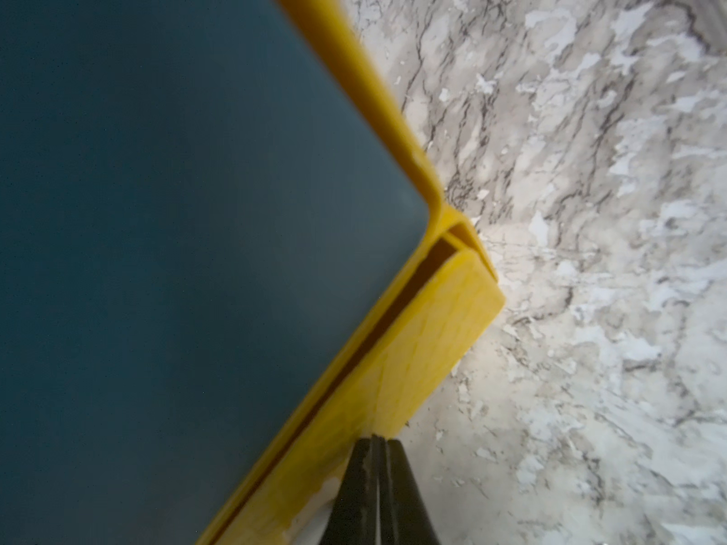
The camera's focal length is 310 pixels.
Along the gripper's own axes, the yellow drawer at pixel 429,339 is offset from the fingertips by 1.6cm to the right, 3.4cm up and 0.8cm forward.
